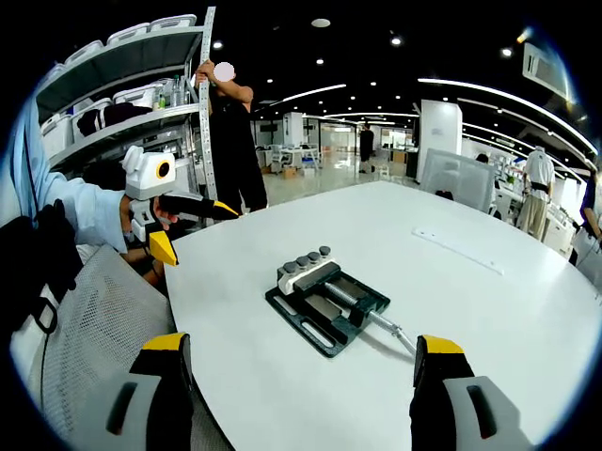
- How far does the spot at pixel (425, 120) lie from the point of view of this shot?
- 10.9ft
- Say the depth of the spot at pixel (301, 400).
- 0.5ft
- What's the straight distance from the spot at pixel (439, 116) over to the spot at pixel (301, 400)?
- 16.6ft
